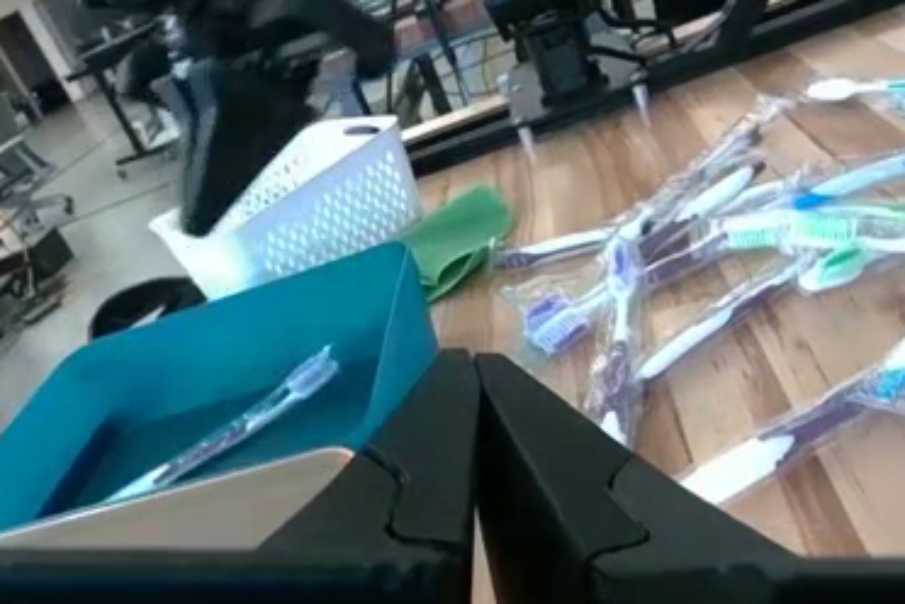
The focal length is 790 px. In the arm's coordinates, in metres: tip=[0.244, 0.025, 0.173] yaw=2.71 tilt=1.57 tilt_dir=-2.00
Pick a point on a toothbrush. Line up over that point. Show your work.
Toothbrush: at (312, 376)
Going straight down, the gripper lands: below the picture
Gap right in the picture ≈ -0.131 m
Gap up in the picture ≈ 0.334 m
Picture right, in the arm's axes = (cos(yaw), sin(yaw)) = (cos(2.71), sin(2.71)) = (-0.908, 0.418)
Picture up, in the arm's axes = (-sin(yaw), cos(yaw)) = (-0.418, -0.908)
Move = gap right × picture right + gap up × picture up = -0.131 × (-0.908, 0.418) + 0.334 × (-0.418, -0.908) = (-0.021, -0.358) m
Target = tip + move = (0.244, 0.025) + (-0.021, -0.358) = (0.223, -0.333) m
Distance to move = √((-0.021)² + (-0.358)²) = 0.359 m
Lined up before moving (within 0.02 m)? 0.359 ≥ 0.02, so no
